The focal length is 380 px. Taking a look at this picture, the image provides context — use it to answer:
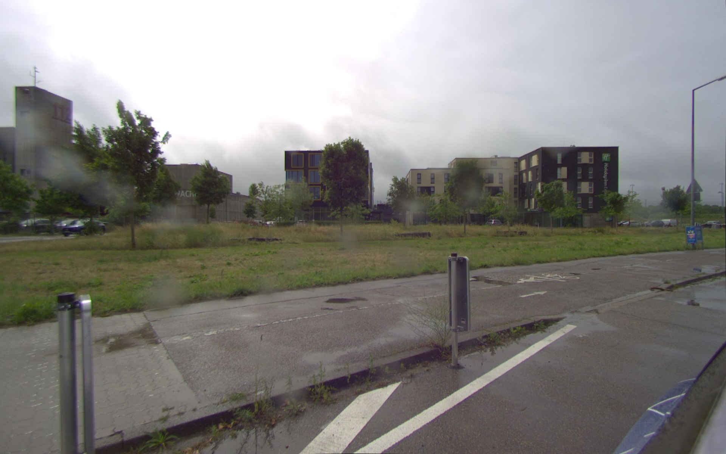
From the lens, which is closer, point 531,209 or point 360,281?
point 360,281

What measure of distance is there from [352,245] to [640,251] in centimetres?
1328

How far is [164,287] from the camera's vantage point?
685 centimetres

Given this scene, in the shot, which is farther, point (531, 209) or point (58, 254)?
point (531, 209)

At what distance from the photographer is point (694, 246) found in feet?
65.4

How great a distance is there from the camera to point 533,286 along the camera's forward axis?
791 centimetres

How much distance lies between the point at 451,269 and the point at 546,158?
77.9 m

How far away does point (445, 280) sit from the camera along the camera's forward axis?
8.55 metres

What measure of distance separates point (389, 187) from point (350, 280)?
39230 mm

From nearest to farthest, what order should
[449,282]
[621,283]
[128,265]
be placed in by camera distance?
[449,282], [621,283], [128,265]

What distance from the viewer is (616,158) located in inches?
3037

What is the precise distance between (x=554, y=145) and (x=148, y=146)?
78867 mm

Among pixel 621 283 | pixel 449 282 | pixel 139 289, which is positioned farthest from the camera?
pixel 621 283

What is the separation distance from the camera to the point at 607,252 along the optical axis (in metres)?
15.3

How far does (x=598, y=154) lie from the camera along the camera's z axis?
77225 mm

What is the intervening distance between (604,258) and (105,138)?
70.1ft

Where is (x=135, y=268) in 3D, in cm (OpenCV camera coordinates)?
(-629, 124, 1062)

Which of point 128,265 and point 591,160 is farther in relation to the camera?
point 591,160

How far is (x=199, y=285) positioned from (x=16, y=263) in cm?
871

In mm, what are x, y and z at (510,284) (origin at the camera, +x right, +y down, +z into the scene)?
(3343, 1298, 8223)

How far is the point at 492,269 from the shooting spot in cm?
1050

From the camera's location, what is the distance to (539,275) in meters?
9.37

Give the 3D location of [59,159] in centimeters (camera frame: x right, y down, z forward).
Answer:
(-2358, -482, 2963)
